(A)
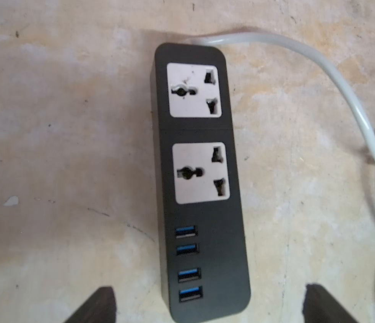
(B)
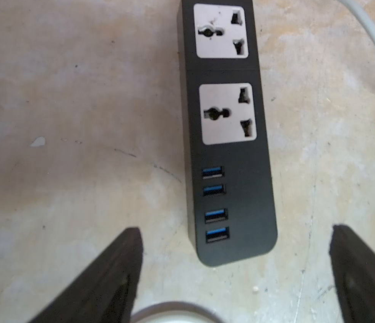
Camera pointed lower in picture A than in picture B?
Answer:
no
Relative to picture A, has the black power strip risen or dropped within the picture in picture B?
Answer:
risen
